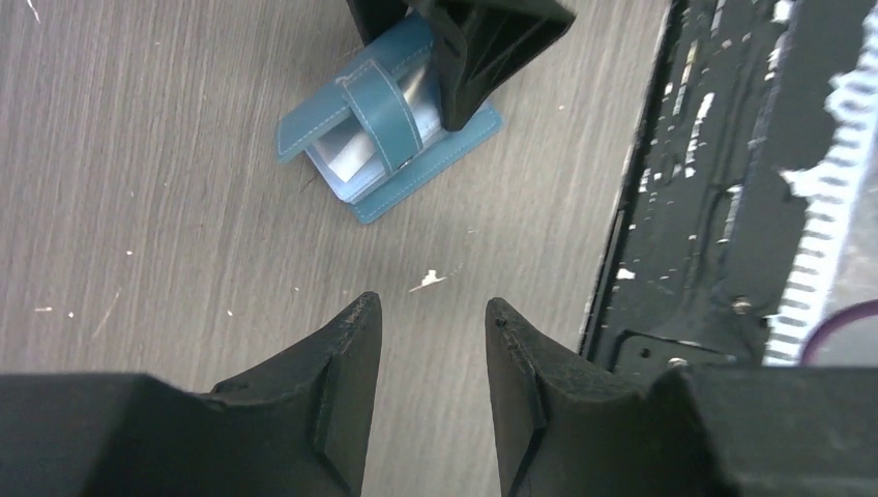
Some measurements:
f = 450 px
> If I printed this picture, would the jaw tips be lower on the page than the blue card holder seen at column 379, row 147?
Yes
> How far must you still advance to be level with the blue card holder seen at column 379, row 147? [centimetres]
8.0 centimetres
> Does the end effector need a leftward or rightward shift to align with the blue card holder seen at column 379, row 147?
Left
